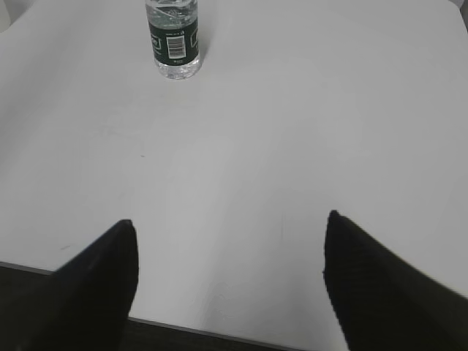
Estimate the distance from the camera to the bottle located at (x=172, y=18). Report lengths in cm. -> 41.1 cm
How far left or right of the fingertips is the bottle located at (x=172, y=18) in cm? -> 6.1 cm left
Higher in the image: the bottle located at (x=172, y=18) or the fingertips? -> the bottle located at (x=172, y=18)
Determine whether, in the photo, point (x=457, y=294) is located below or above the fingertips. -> below
